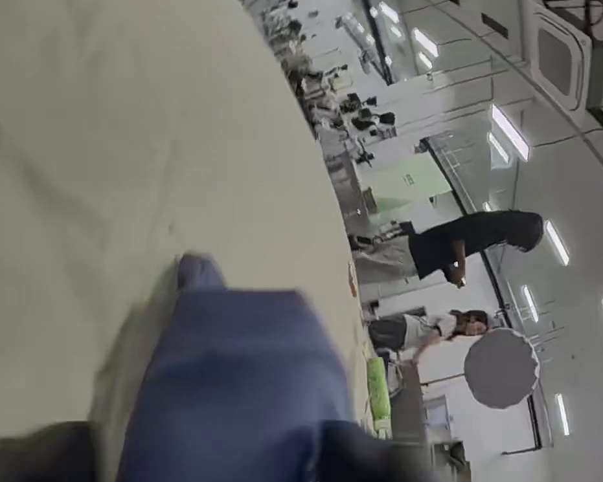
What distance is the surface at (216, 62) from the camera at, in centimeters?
Depth: 37.1 centimeters.
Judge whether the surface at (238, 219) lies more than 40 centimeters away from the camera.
nope
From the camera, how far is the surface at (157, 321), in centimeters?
About 14.7 centimeters.
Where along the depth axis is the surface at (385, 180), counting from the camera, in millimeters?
Approximately 6116 millimeters.
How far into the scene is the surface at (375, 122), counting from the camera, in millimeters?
5179 millimeters from the camera.
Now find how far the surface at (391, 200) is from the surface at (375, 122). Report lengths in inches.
Somewhere around 50.4 inches.
